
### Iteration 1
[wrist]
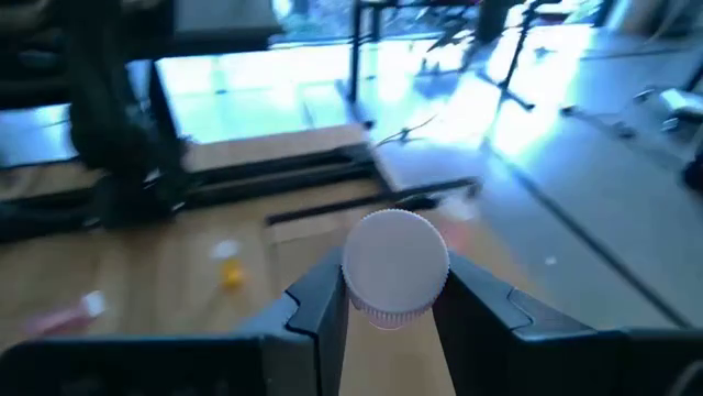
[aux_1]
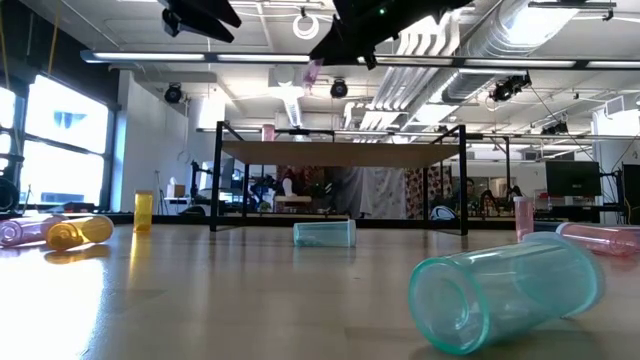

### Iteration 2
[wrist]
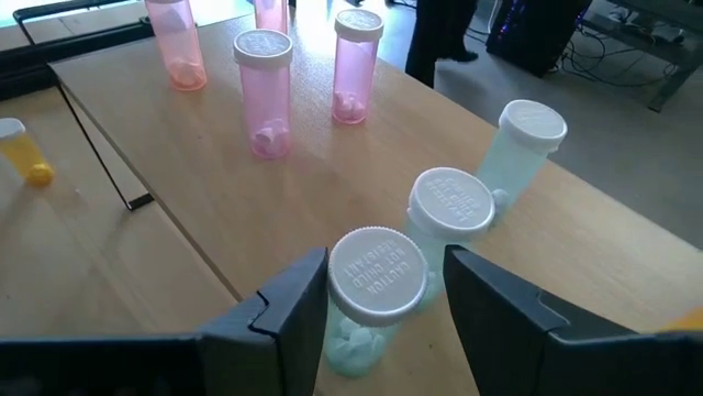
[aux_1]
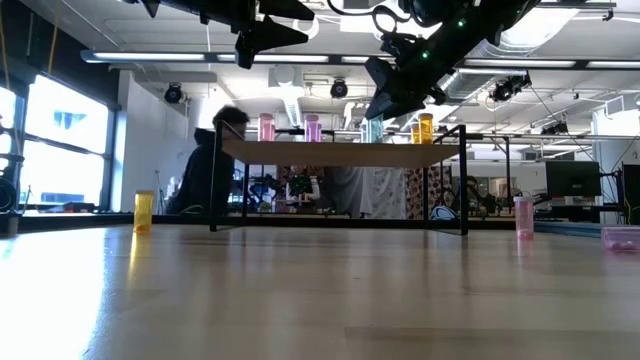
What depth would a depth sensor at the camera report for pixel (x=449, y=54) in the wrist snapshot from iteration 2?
2.36 m
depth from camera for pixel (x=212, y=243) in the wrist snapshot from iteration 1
0.50 m
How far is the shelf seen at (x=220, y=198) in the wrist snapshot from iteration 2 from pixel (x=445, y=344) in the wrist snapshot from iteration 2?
0.12 m
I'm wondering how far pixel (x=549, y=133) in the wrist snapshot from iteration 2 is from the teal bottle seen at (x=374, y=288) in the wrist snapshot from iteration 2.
0.10 m
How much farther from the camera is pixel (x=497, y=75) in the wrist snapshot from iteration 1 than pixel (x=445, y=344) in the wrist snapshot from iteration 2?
3.09 m
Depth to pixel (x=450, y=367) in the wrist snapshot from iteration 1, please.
0.09 m
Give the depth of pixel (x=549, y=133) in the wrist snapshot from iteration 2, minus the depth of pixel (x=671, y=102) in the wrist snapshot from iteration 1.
-2.57 m
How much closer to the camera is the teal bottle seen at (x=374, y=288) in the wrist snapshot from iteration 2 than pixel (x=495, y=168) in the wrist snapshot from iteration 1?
2.07 m
